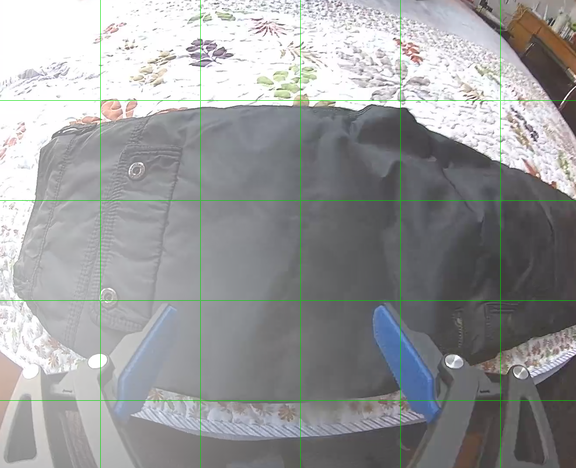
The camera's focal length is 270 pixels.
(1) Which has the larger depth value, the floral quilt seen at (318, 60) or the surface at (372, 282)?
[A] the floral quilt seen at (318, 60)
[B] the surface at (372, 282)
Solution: [A]
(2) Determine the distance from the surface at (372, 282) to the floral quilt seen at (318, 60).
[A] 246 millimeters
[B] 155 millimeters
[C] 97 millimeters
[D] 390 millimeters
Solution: [D]
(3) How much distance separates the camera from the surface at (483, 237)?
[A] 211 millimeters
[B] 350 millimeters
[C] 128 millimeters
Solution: [A]
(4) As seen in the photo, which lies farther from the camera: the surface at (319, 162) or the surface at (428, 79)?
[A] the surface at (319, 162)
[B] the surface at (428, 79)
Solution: [B]
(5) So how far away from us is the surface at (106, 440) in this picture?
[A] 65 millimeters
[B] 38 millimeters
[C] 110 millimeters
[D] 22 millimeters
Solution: [B]
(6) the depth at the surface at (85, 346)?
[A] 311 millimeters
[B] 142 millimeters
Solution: [B]
